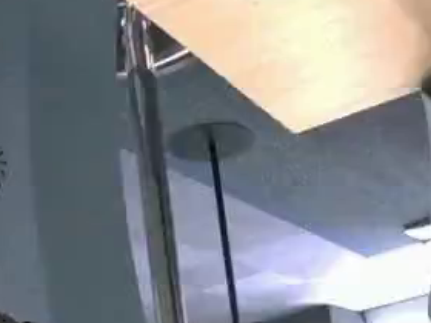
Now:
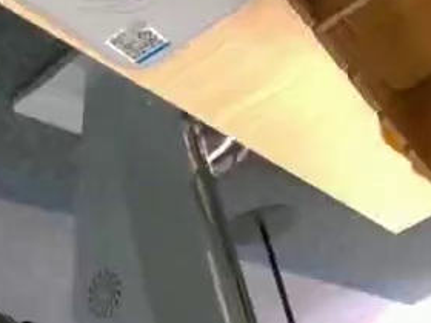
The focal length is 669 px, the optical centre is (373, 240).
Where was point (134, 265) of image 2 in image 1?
[24, 145]
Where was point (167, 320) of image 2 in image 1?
[52, 213]
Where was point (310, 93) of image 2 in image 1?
out of view
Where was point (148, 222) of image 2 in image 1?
[51, 100]
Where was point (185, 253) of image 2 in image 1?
[91, 143]
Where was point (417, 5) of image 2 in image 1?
out of view
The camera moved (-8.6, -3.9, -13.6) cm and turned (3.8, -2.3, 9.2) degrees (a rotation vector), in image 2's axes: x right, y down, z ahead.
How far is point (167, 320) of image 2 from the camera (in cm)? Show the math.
Same point in image 1: (52, 213)
Lens distortion: small
Corrected for the turn = (52, 213) rotated by (-3.8, 2.3, -9.2) degrees = (87, 306)
Disparity in x = 87 - 167 = -80 px
Pixels from centre = 87 - 373 = -286 px
Depth = (focal length × move right - pixels from centre × move ahead) / disparity = (669 × (-8.6) - (-286) × (-13.6)) / (-80) = (-5753.4 - 3889.6) / (-80) = -9643 / (-80) = 120.5 cm
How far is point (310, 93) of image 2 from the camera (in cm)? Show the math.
Same point in image 1: out of view, so can't triangulate
Depth by eye ≈ 46.3 cm
